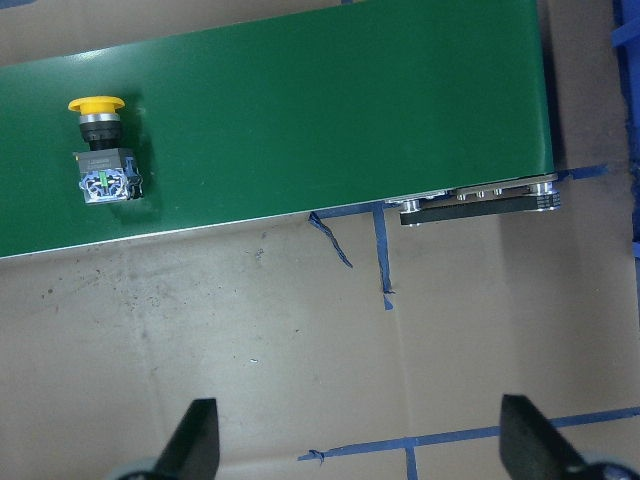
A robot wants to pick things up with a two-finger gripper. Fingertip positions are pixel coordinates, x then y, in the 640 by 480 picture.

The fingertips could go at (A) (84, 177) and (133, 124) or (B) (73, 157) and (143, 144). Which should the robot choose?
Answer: B

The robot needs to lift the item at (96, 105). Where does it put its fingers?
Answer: [[98, 93], [119, 208]]

